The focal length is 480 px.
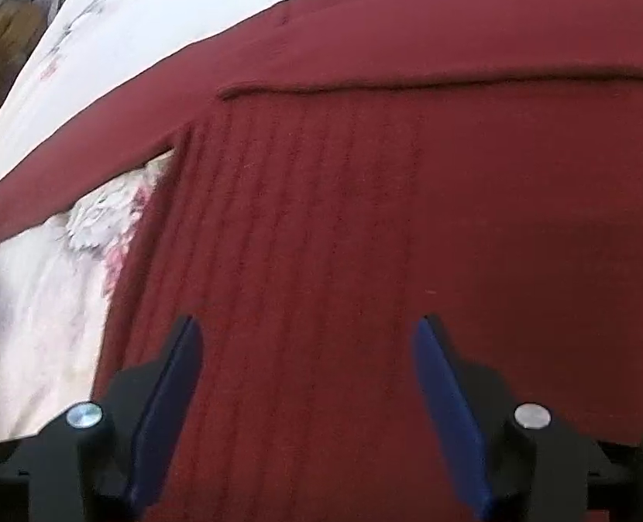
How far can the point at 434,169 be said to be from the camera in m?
0.295

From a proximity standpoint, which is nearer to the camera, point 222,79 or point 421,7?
point 421,7

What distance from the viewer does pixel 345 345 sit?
0.913 ft

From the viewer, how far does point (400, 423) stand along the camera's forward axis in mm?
247

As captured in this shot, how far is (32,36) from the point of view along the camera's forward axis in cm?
189.4

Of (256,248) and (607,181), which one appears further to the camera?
(256,248)

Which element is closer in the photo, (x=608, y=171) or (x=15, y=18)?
(x=608, y=171)

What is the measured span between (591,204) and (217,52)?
400 mm

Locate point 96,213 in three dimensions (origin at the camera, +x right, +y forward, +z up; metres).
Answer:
(-0.225, 0.435, 0.044)

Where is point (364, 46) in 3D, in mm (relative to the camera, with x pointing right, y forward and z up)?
(37, 369, 179)

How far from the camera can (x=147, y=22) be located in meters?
0.598

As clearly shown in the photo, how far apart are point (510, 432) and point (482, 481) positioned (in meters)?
0.011

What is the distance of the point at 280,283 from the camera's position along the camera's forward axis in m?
0.313

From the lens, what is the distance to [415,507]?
0.225 metres

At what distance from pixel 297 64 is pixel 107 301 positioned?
268 millimetres

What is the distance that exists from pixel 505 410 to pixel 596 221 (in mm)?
201

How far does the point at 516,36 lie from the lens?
11.98 inches
